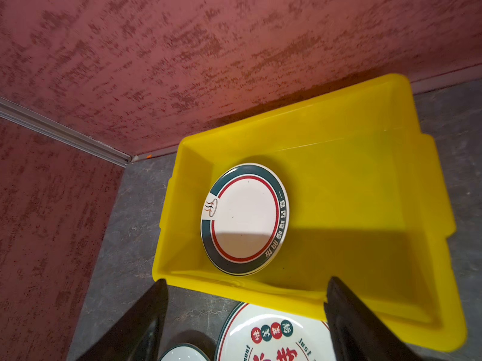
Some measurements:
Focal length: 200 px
If the camera pans left, will the yellow plastic bin @ (351, 155) drift toward the middle of the frame?
(a) yes (b) no
(b)
If the photo were mistakenly rotated 180 degrees and then flipped left-to-right, which side of centre would the yellow plastic bin @ (351, 155) be on, left or right?
(a) left (b) right
(b)
